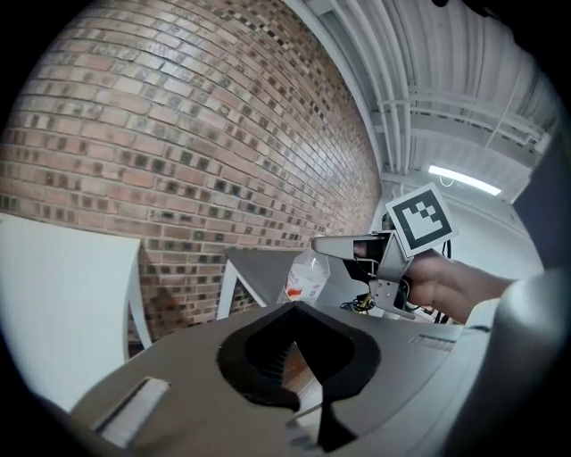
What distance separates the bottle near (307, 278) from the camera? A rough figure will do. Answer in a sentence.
The camera is 0.21 meters from the bottle near (307, 278).
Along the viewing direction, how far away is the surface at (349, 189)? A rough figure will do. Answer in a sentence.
That's 1.43 meters.
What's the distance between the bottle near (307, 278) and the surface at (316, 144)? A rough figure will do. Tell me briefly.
0.94 meters
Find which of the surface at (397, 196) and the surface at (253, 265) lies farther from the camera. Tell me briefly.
Farther: the surface at (397, 196)
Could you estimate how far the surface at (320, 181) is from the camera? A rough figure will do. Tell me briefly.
1.01 meters, roughly.
